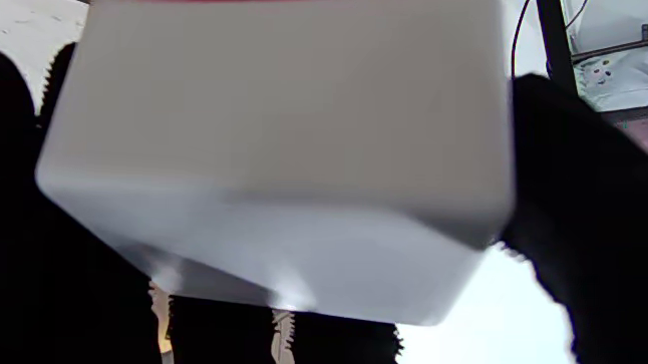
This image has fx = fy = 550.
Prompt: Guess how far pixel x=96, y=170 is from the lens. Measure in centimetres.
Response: It's roughly 6.8 centimetres from the lens.

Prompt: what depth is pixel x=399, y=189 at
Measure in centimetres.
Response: It's about 6.6 centimetres away.

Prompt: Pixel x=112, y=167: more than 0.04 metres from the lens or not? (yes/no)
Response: yes

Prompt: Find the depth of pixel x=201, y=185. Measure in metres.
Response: That's 0.068 metres.

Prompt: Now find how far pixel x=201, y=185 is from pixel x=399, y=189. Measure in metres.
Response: Close to 0.024 metres.

